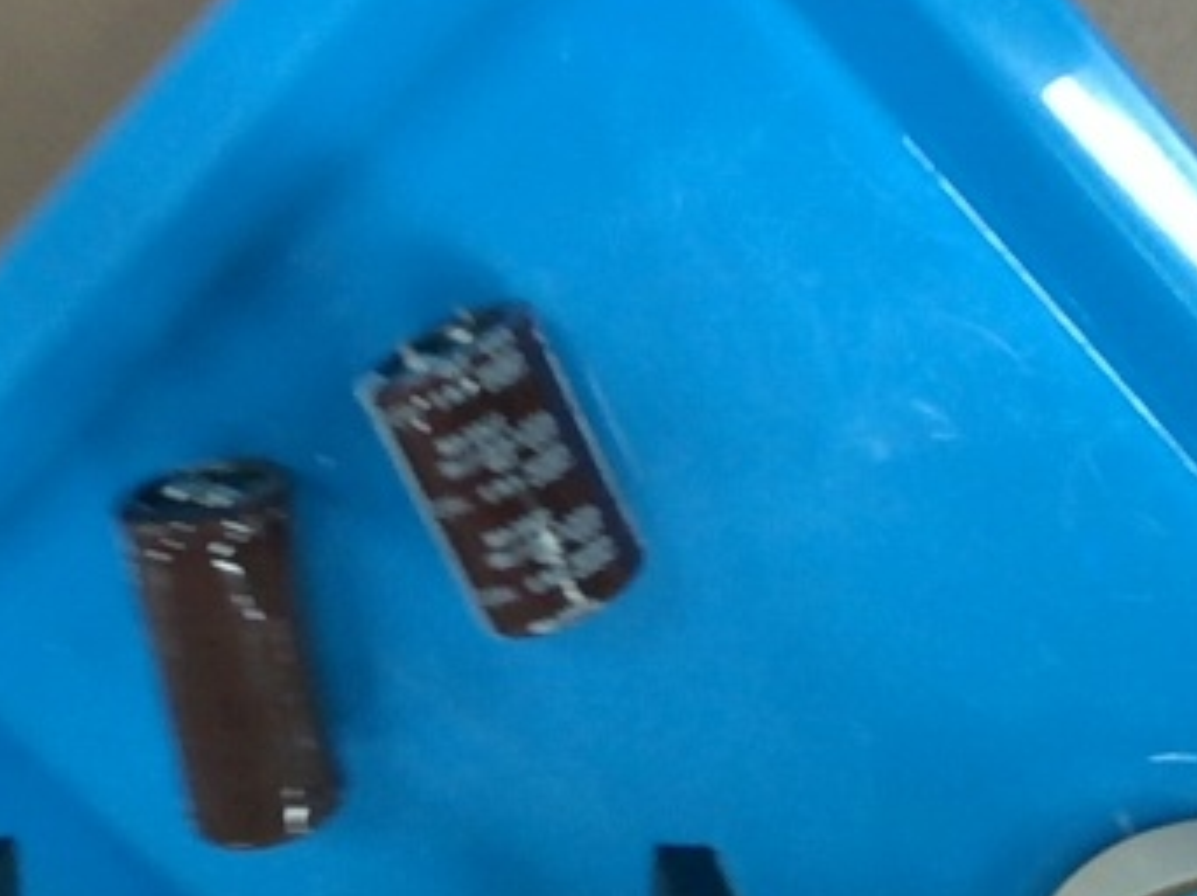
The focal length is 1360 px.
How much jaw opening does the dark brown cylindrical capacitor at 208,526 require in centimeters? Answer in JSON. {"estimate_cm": 2}
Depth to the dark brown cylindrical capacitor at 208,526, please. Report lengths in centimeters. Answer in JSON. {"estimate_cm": 21}
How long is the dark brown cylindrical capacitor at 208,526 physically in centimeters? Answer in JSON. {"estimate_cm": 7}
